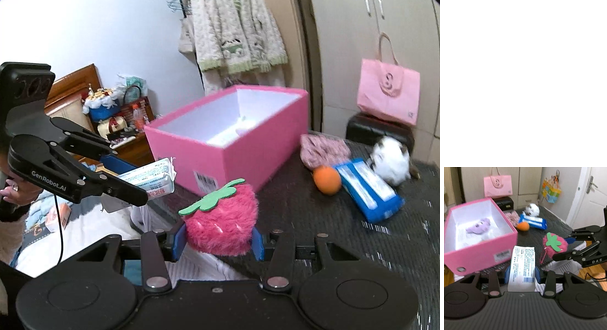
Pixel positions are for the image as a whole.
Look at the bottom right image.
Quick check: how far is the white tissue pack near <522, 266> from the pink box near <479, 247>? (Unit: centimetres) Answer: Measured in 3D, the distance from the white tissue pack near <522, 266> to the pink box near <479, 247> is 11.2 cm.
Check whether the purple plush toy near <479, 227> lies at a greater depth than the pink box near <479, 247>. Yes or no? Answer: Yes
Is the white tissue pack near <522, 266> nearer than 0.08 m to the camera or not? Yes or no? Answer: No
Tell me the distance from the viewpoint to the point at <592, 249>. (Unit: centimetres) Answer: The estimated depth of the point at <592, 249> from the camera is 15.7 cm.
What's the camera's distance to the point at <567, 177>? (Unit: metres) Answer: The distance between the lens and the point at <567, 177> is 0.696 m.
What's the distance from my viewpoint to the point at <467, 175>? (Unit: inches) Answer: The range from the camera to the point at <467, 175> is 24.3 in.
